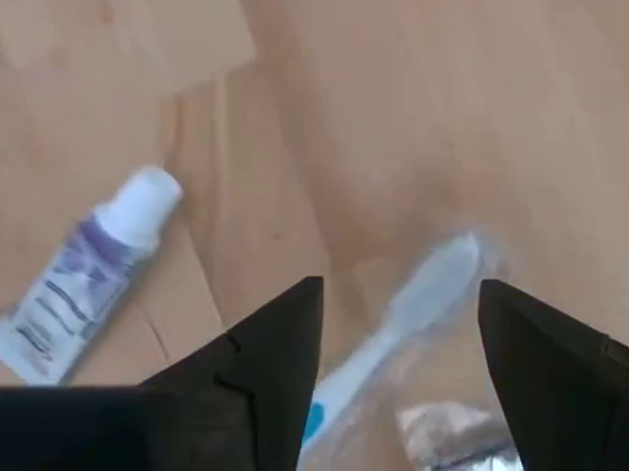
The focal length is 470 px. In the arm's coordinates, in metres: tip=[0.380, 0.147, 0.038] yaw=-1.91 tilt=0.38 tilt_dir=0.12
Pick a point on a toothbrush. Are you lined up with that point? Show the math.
Toothbrush: pixel (435, 290)
Where the gripper would land: (422, 272)
Gap right in the image ≈ 0.004 m
Gap up in the image ≈ -0.005 m
Image right, in the arm's axes = (cos(yaw), sin(yaw)) = (cos(-1.91), sin(-1.91)) = (-0.333, -0.943)
Image up, in the arm's axes = (-sin(yaw), cos(yaw)) = (0.943, -0.333)
Move = gap right × image right + gap up × image up = 0.004 × (-0.333, -0.943) + (-0.005) × (0.943, -0.333) = (-0.006, -0.002) m
New position = tip + move = (0.380, 0.147) + (-0.006, -0.002) = (0.374, 0.145) m
Length of the move = √((-0.006)² + (-0.002)²) = 0.006 m
Lined up (within 0.02 m)? 0.006 < 0.02, so yes
